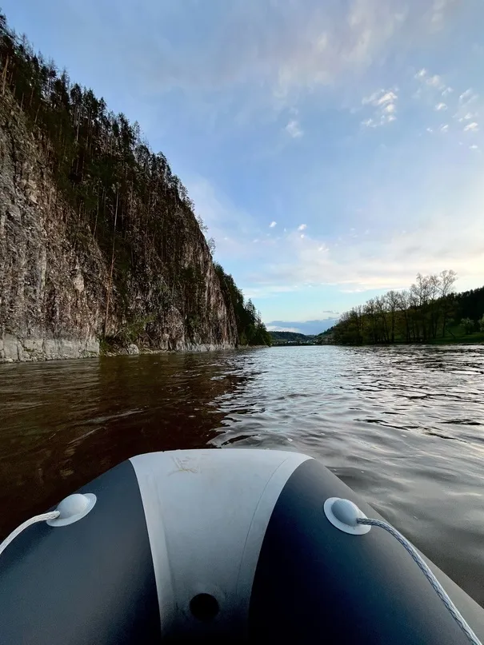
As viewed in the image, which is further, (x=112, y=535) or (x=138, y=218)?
(x=138, y=218)

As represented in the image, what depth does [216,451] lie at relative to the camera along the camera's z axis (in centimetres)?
183

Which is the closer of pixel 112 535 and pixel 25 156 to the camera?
pixel 112 535

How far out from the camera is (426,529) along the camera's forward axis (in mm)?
1925

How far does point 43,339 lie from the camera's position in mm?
20641

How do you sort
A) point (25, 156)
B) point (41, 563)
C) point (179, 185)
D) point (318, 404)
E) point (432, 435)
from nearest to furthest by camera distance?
point (41, 563) → point (432, 435) → point (318, 404) → point (25, 156) → point (179, 185)

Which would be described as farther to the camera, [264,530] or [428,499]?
[428,499]

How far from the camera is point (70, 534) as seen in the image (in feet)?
3.72

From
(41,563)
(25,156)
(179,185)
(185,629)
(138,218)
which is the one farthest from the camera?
(179,185)

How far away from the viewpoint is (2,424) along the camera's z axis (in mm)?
4242

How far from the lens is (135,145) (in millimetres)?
49281

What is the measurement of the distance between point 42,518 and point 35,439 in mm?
3079

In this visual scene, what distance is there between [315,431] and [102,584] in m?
3.37

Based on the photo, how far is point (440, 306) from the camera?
45562 millimetres

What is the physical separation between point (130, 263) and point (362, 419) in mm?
37384

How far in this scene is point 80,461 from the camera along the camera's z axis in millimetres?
3006

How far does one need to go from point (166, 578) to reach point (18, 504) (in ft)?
5.59

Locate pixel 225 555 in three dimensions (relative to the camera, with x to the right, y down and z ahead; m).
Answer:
(-0.07, 1.01, 1.28)

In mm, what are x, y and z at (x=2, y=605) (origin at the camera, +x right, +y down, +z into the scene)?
(-693, 821, 857)

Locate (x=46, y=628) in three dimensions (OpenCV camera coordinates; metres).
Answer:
(-0.55, 0.86, 0.83)

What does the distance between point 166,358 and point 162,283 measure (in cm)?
2057

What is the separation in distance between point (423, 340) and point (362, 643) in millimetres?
57434

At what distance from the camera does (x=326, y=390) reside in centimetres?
723
